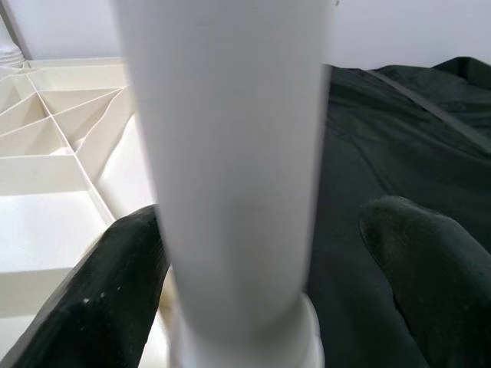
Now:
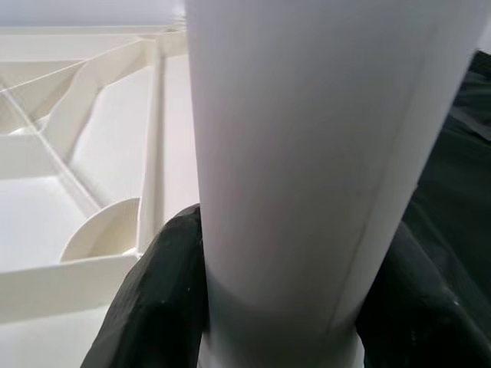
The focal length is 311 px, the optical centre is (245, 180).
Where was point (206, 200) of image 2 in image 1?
moved
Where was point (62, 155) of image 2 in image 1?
[92, 173]
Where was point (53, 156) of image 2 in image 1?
[85, 174]
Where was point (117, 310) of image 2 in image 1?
on the gripper
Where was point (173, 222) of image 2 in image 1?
on the gripper
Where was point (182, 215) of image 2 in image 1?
on the gripper
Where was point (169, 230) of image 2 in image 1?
on the gripper
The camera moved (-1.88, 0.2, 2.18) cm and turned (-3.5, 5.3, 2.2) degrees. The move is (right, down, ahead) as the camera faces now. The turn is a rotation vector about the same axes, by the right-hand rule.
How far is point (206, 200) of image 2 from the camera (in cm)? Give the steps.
Same point in image 1: it moved, so can't triangulate
Depth by eye ≈ 5.7 cm
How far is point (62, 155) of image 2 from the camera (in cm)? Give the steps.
Same point in image 1: (92, 173)
Lens distortion: small
Corrected for the turn = (92, 173) rotated by (3.5, -5.3, -2.2) degrees = (53, 160)
Parallax in x = 53 − 62 = -9 px, too small to triangulate
Depth by eye ≈ 22.4 cm
